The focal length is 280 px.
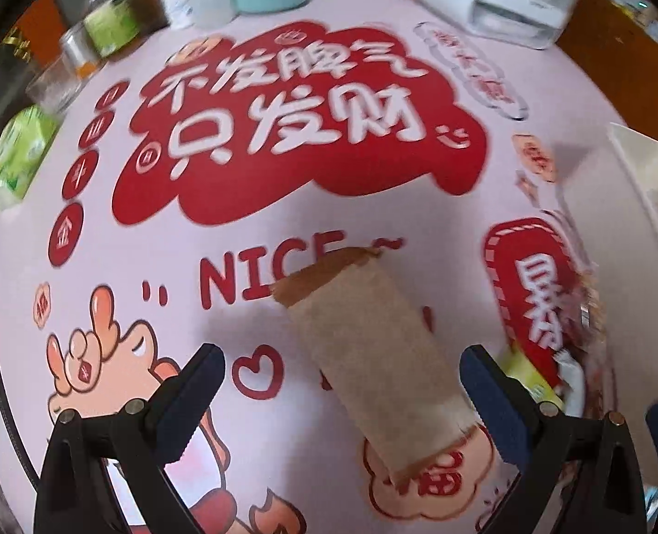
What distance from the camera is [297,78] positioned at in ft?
0.731

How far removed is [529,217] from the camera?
180 millimetres

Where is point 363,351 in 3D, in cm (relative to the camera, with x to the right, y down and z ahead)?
(1.7, 4.2, 13.6)

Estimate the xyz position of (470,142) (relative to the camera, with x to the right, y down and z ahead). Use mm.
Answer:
(119, -106, 201)

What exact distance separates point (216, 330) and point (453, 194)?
179 millimetres

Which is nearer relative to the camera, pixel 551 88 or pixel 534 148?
pixel 534 148

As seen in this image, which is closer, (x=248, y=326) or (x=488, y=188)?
(x=248, y=326)

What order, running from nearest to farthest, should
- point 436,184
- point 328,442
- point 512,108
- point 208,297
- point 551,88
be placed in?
point 328,442 → point 208,297 → point 436,184 → point 512,108 → point 551,88

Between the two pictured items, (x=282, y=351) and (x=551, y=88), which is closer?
(x=282, y=351)

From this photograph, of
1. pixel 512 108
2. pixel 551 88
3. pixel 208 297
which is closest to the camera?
pixel 208 297

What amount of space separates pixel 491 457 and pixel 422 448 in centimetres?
5.9

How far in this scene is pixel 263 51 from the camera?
0.243 m

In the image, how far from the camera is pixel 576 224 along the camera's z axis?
0.171 meters

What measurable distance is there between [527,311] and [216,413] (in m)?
0.207

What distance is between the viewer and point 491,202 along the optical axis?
18.2 cm

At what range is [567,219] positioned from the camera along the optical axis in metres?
0.181

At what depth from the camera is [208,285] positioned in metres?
0.161

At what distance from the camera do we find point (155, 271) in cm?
16.3

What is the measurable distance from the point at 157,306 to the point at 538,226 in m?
0.281

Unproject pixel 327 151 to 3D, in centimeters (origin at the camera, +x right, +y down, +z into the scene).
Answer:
(-0.1, -8.3, 19.2)

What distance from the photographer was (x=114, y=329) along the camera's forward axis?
0.150 meters

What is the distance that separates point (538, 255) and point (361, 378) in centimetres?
15.9

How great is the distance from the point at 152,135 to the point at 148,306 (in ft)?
0.523
